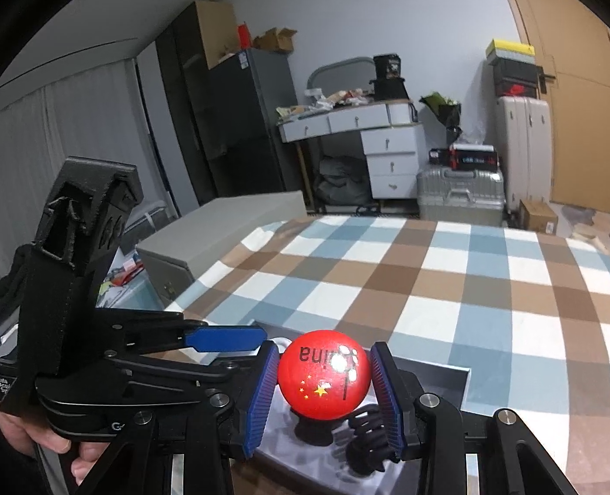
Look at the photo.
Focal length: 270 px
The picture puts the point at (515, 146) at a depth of 1021 mm.
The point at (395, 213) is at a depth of 1699 mm.
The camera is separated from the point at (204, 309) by 383 mm.
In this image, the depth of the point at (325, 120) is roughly 1611 mm.
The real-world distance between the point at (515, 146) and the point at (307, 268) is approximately 1378 mm.
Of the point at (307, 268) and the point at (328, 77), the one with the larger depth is the point at (328, 77).
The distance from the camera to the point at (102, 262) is 99 mm.
